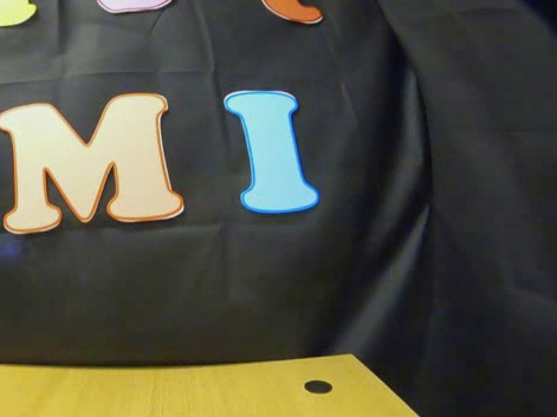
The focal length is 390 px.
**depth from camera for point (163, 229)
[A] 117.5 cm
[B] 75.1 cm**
B

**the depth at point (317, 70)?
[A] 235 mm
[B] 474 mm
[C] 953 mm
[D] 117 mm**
C

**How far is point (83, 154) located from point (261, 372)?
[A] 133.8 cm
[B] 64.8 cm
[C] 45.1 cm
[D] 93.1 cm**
B

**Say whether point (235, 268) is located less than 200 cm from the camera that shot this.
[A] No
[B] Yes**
B

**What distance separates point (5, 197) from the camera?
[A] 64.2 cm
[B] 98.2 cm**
A

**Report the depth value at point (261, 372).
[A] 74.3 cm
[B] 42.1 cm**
A

